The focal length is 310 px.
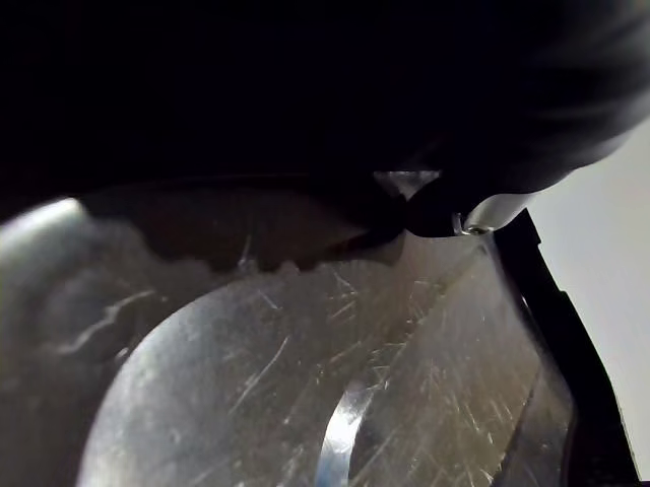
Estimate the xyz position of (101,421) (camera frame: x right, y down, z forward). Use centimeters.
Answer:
(-4.8, 3.5, 6.3)

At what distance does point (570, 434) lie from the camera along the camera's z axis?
163 mm

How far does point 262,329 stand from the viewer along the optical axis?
0.085 m

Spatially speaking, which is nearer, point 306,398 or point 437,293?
point 306,398

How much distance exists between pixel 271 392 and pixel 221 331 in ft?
0.069

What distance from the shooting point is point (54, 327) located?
0.207 ft

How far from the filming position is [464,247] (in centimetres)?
15.2

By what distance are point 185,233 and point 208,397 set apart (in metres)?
0.042

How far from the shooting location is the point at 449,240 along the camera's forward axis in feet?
0.474

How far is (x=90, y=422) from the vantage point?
6.2 cm

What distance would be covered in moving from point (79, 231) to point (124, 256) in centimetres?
1.0

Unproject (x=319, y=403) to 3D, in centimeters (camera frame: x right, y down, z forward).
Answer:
(-0.4, 4.3, 8.7)

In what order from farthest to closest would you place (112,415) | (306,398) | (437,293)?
1. (437,293)
2. (306,398)
3. (112,415)

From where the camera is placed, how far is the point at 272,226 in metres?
0.094

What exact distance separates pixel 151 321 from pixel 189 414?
0.076ft

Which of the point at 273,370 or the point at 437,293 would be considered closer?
the point at 273,370

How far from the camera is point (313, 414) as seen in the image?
0.086 m

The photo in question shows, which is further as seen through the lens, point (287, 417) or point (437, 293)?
point (437, 293)

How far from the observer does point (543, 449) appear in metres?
0.149

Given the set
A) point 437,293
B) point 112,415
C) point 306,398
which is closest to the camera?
point 112,415

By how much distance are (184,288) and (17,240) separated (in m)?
0.033

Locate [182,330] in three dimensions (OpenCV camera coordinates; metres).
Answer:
(-0.037, 0.019, 0.075)

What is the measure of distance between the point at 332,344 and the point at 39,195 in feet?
0.262
